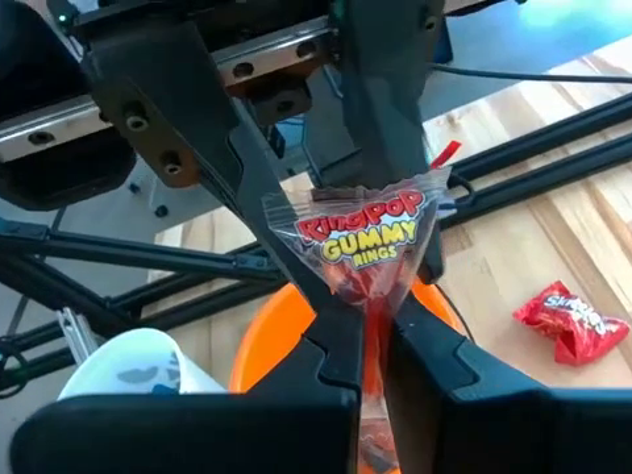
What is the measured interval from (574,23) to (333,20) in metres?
2.219

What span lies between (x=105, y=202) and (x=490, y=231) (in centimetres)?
249.7

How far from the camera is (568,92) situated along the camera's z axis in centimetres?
51.1

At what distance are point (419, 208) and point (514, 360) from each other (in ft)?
1.072

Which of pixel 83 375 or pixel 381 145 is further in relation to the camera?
pixel 83 375

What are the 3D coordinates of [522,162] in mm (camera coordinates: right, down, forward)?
(236, -85, 474)

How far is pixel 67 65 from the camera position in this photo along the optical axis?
118mm

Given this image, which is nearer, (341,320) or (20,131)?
(341,320)

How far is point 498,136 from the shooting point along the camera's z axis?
518mm

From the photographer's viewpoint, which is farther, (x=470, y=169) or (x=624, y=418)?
(x=470, y=169)

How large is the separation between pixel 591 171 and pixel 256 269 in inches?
14.83

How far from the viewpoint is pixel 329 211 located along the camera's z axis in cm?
9.8

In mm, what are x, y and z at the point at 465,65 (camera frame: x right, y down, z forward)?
(697, -801, 1945)

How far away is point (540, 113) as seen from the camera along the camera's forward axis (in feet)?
1.673

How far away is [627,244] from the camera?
37.7cm

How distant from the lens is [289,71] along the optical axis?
139mm

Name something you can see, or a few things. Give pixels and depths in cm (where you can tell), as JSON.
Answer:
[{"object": "red packet", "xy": [572, 323], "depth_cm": 33.4}, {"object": "clear candy packet", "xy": [361, 235]}]

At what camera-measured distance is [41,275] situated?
46.4cm
